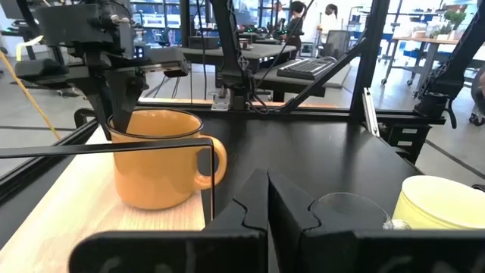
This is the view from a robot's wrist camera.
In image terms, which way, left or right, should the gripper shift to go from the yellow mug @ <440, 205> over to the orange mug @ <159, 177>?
left

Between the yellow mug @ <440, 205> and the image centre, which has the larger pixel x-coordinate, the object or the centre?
the object

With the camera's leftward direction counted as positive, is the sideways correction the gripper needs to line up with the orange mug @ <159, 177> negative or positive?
positive

